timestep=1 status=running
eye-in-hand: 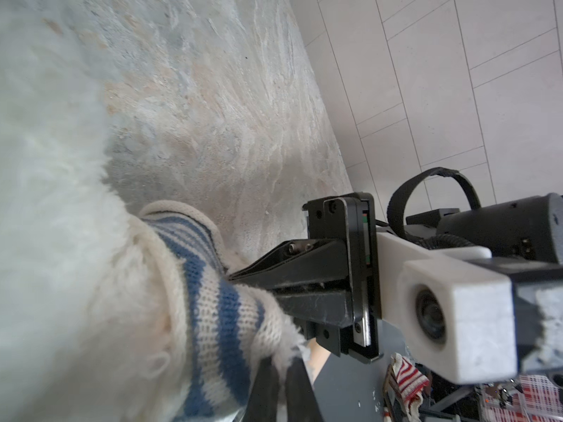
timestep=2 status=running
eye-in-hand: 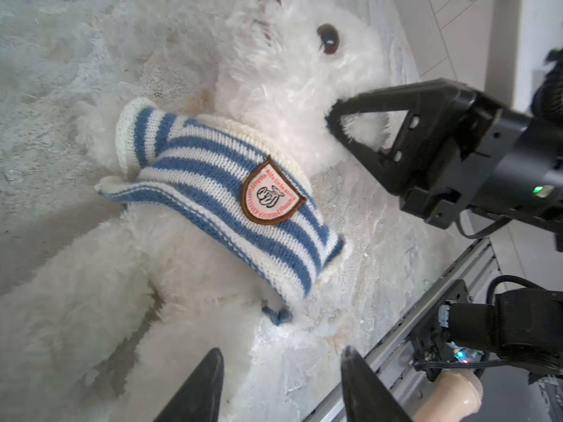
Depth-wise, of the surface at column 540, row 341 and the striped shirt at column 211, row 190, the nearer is the striped shirt at column 211, row 190.
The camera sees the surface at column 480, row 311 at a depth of 33.0 cm.
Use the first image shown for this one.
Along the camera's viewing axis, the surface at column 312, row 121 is 56.1 cm out.
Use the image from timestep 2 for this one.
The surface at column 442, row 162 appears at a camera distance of 14.3 cm.
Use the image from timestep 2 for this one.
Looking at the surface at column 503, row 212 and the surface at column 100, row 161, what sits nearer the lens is the surface at column 503, row 212.
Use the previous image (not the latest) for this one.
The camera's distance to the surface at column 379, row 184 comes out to 70.5 cm.
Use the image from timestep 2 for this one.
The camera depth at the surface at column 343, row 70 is 16.1 cm.
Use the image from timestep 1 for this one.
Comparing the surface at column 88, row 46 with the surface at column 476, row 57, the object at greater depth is the surface at column 476, row 57.
